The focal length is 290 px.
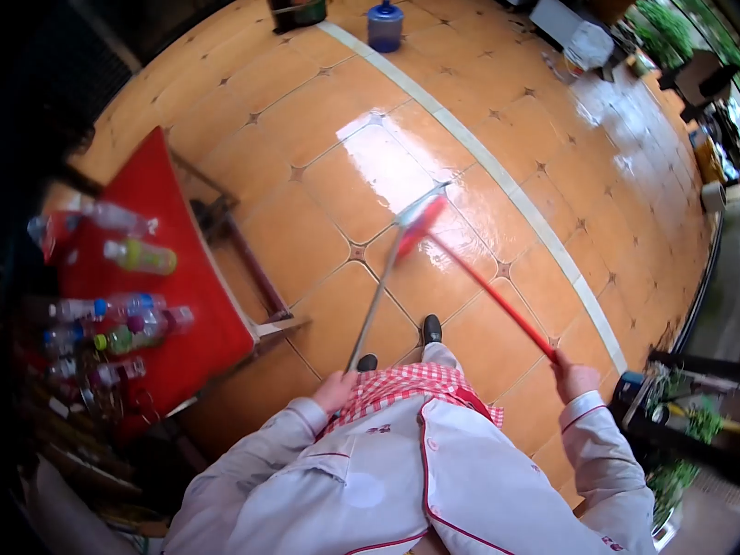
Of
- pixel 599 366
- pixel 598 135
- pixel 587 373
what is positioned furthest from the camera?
pixel 598 135

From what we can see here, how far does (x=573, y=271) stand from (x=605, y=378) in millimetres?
690

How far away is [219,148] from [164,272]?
1217 mm

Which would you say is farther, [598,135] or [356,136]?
[598,135]

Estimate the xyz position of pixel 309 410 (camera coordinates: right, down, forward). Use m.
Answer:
(-0.097, 0.207, 0.407)

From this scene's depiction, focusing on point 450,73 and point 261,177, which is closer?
point 261,177

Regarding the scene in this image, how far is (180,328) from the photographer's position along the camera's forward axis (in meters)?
0.51

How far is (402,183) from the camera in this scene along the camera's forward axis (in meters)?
1.28

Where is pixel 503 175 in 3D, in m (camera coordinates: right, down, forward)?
(0.668, -0.522, 1.268)

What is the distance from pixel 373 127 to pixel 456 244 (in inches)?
28.69

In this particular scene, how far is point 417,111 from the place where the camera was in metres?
1.33

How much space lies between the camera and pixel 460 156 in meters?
1.30

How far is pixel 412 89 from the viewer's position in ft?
4.37

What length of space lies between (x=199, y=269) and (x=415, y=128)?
123.4cm

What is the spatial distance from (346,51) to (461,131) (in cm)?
85.9

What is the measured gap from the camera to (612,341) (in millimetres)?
1168

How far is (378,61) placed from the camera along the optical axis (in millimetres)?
1342

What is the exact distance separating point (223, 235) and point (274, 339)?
1.837 ft

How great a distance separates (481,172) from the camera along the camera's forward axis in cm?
127.8

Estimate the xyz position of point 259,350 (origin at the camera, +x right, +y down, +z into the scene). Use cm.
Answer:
(-49.2, 31.8, 116.4)

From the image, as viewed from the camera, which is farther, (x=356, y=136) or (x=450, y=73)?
(x=450, y=73)

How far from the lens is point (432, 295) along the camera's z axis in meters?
1.31

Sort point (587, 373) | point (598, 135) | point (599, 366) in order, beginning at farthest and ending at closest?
point (598, 135)
point (599, 366)
point (587, 373)
